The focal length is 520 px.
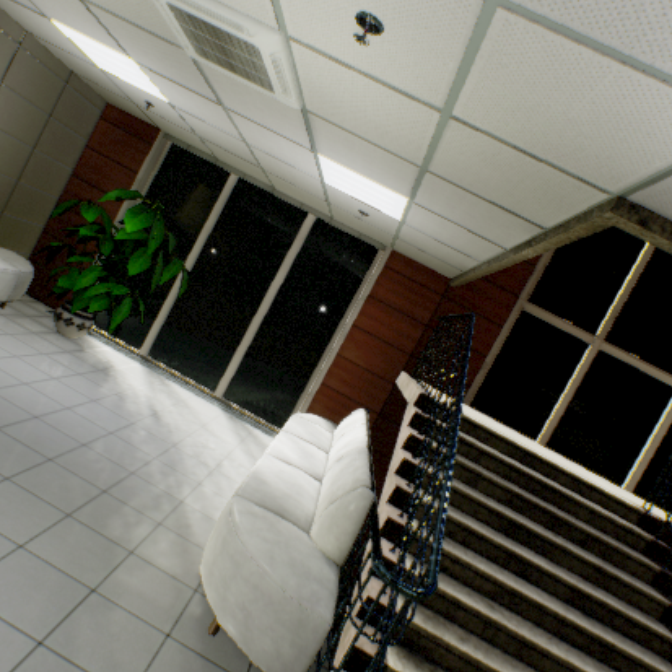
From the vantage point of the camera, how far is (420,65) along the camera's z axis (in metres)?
2.48

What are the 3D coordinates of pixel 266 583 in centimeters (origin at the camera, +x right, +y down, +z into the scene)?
(-40, 138, 294)

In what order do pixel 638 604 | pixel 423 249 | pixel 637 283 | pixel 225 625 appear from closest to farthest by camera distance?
pixel 225 625
pixel 638 604
pixel 423 249
pixel 637 283

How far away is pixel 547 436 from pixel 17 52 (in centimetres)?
869

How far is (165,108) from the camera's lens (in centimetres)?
624

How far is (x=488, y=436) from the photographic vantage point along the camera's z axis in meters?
5.44

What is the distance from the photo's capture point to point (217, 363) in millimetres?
8151

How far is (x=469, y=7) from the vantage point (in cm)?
192

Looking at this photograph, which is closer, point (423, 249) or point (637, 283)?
point (423, 249)

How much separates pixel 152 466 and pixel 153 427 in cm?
96

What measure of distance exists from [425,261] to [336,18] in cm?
514

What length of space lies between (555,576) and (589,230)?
278 cm

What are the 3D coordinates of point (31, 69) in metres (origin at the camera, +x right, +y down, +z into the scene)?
(-3.83, -3.36, 6.29)

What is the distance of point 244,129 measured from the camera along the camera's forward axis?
17.4ft

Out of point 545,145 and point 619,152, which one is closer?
point 619,152

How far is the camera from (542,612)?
4.02m

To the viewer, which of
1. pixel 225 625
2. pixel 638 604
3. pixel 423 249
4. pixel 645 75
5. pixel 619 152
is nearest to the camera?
pixel 645 75

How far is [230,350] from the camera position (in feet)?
26.7

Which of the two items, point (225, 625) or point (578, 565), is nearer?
point (225, 625)

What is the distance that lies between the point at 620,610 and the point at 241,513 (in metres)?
3.13

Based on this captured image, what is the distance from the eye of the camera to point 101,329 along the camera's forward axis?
8.22 meters

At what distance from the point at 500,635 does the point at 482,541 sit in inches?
28.1

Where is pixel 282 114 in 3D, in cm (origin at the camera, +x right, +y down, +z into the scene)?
(-45, -182, 423)
